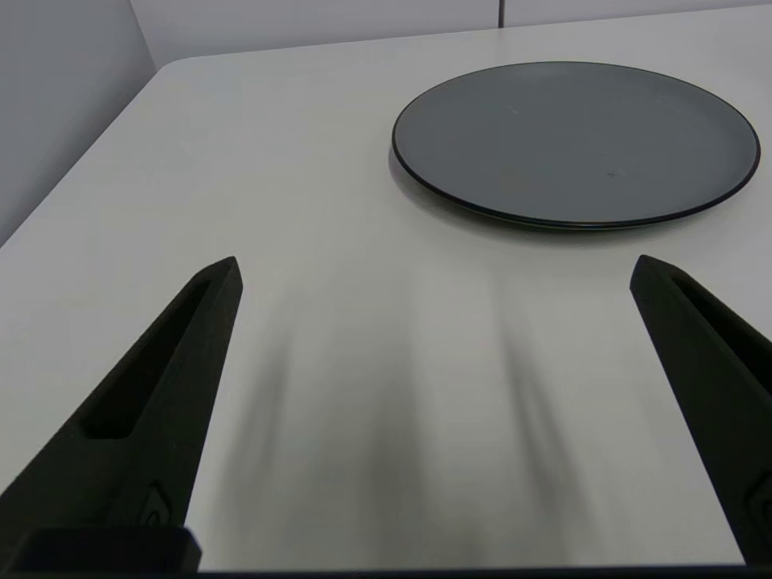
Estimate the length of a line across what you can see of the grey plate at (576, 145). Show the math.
Real size ≈ 22.2 cm
Edge pixels: (392, 138), (759, 152)
Size in pixels = √((759 − 392)² + (152 − 138)²) = 367 px
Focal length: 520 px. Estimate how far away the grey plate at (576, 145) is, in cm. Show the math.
Depth = focal length × real size / size in pixels = 520 × 22.2 / 367 = 31.5 cm
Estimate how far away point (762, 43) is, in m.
0.48
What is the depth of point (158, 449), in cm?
7.8
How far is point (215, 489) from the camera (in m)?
0.19
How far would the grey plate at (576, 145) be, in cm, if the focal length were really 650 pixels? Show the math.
Depth = focal length × real size / size in pixels = 650 × 22.2 / 367 = 39.3 cm
